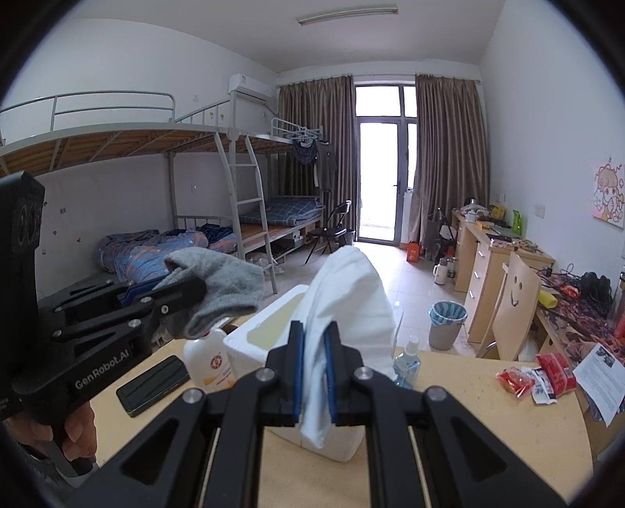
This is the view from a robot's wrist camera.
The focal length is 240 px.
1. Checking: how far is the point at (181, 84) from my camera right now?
185cm, roughly.
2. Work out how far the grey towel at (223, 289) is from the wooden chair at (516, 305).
About 102cm.
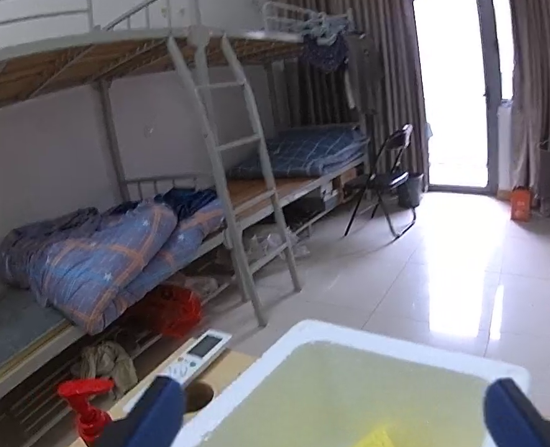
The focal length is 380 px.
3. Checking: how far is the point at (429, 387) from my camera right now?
21cm, roughly.
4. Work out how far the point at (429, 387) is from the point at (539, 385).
About 135cm.
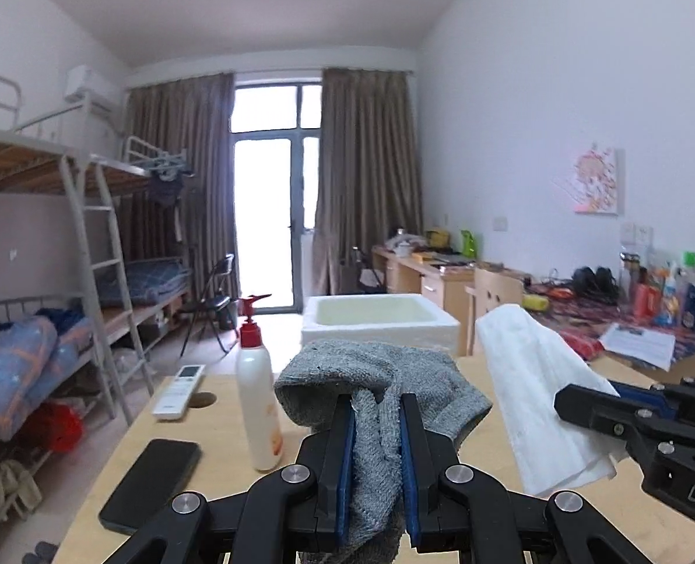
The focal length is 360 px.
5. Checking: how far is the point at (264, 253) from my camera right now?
387cm, roughly.
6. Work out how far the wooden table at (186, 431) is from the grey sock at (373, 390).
About 44cm.
